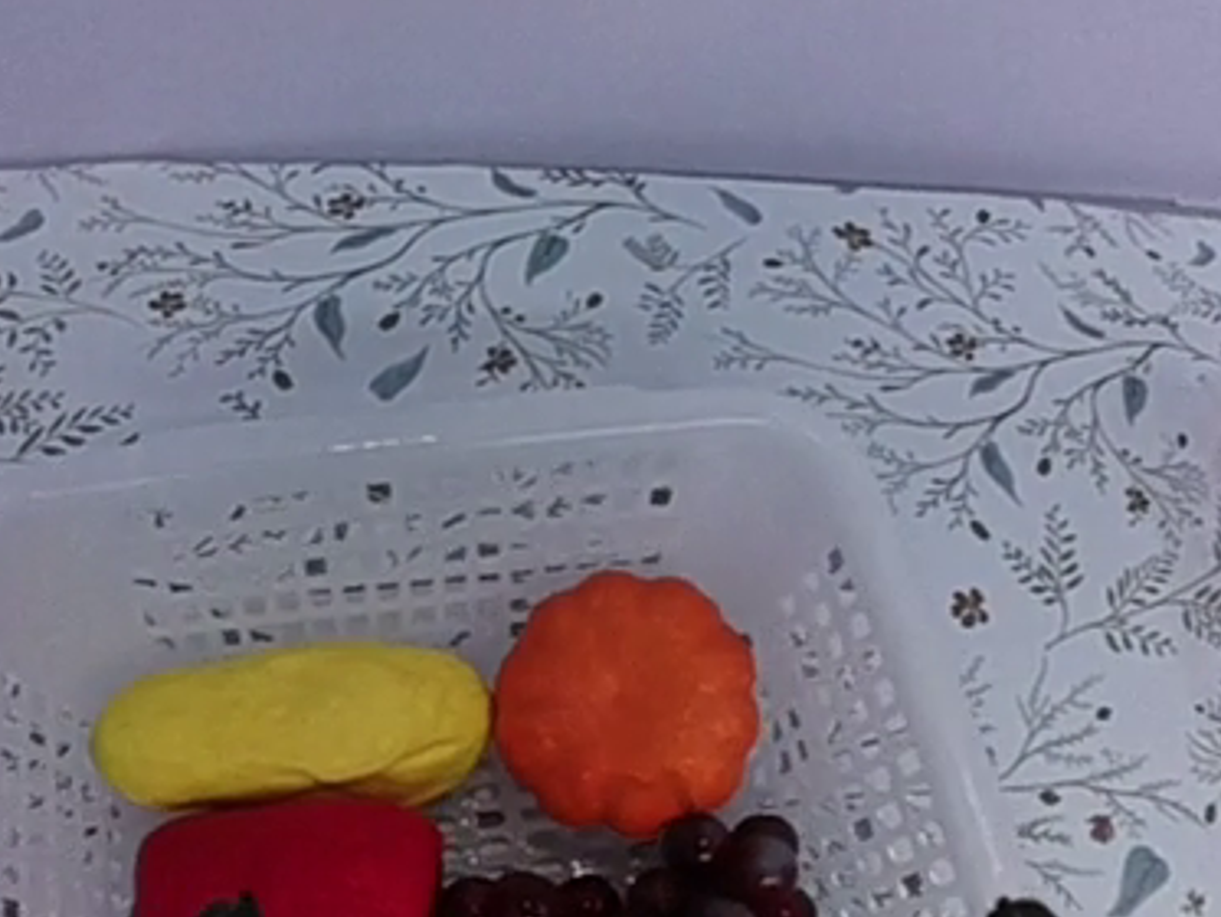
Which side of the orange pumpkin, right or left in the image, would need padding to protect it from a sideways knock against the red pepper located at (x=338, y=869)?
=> left
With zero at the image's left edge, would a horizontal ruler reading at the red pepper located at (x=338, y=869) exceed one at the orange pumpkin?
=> no
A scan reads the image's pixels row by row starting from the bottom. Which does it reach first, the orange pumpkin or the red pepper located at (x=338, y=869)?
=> the red pepper
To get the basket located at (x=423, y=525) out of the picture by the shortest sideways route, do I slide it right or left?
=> left
